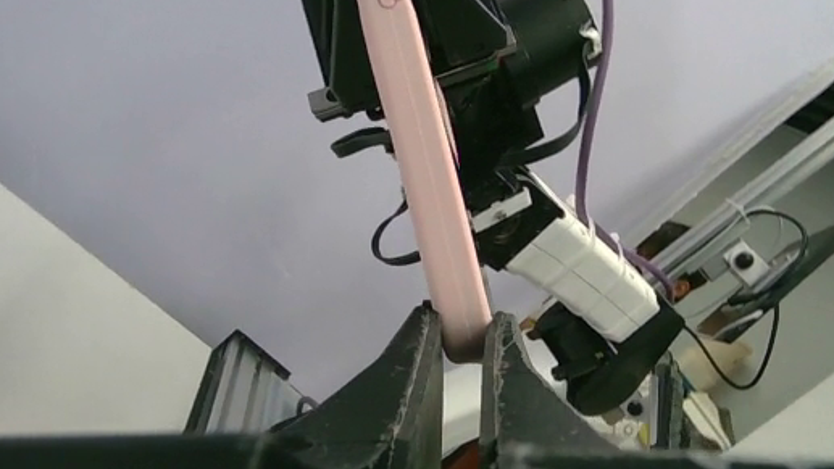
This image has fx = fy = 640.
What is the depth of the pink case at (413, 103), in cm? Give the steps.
True span ~ 1.3 cm
Endpoints: (384, 111), (441, 97)
Span in pixels = sqrt((441 - 384)**2 + (111 - 97)**2) = 59 px
Distance = focal length * true span / span in pixels = 640 * 1.3 / 59 = 14.1 cm
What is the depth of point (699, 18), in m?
0.812
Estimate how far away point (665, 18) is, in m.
0.799
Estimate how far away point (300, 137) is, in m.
0.723
